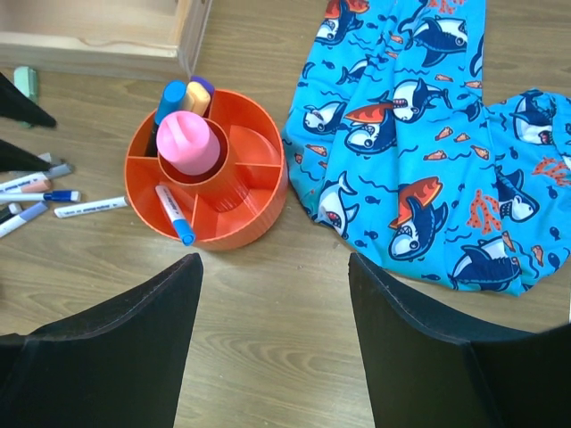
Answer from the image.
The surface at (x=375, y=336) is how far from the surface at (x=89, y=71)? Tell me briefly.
The 3D distance between the surface at (x=89, y=71) and the surface at (x=375, y=336) comes to 507 mm.
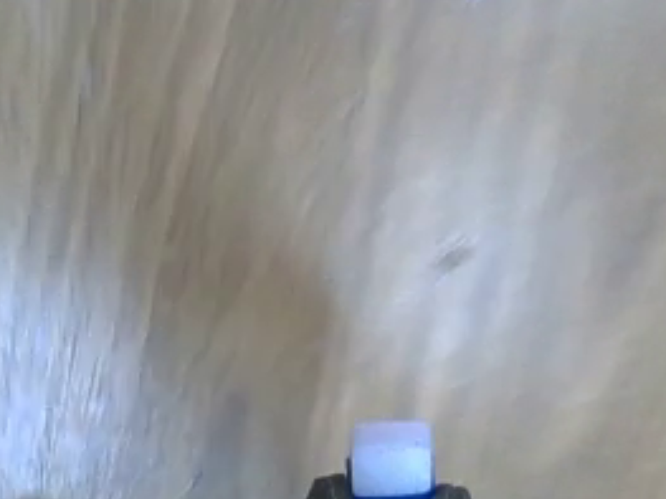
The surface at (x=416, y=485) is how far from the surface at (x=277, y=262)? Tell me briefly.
The 3D distance between the surface at (x=277, y=262) and the surface at (x=416, y=485) comes to 53 mm.
